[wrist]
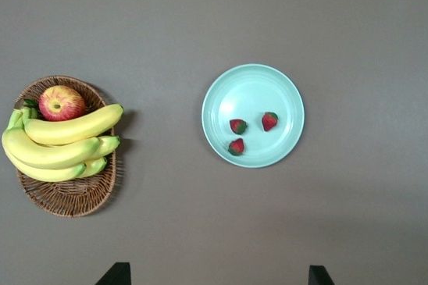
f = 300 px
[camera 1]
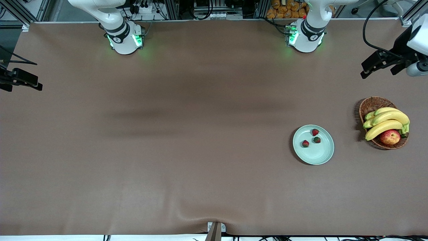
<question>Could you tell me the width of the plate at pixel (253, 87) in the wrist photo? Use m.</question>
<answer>~0.20 meters</answer>
